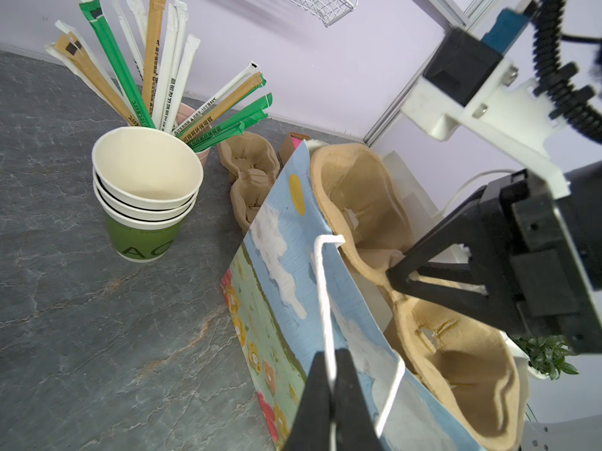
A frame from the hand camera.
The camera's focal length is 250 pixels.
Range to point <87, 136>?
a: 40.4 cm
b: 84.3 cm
a
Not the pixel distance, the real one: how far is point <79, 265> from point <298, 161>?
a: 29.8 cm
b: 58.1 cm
a
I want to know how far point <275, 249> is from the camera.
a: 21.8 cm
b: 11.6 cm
a
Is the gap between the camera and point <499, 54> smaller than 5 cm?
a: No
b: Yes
a
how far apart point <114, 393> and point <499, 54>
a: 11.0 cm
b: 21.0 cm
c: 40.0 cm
c
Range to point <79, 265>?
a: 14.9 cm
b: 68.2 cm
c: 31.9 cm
c
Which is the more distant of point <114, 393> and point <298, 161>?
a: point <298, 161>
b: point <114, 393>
b
